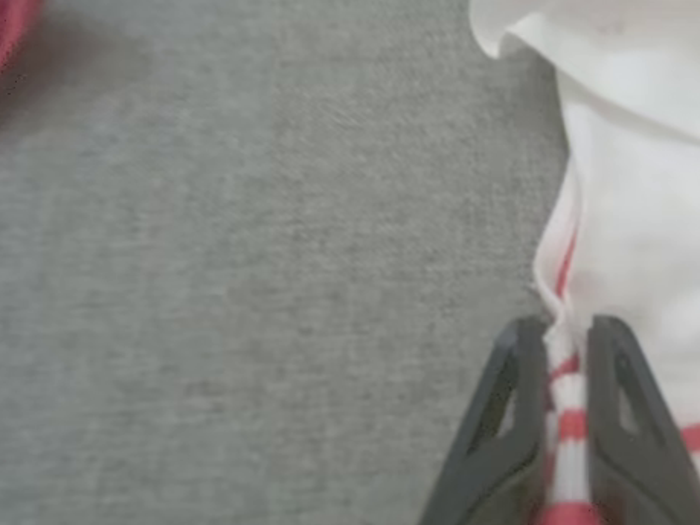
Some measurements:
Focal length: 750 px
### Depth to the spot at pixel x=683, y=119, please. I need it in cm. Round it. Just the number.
11

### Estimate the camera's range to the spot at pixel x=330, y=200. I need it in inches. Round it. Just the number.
5

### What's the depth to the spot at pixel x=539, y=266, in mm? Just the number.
108

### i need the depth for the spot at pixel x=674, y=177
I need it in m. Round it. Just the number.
0.11

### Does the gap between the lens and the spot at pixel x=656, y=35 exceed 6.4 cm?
Yes.

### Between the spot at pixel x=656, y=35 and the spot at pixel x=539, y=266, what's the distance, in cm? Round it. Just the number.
5

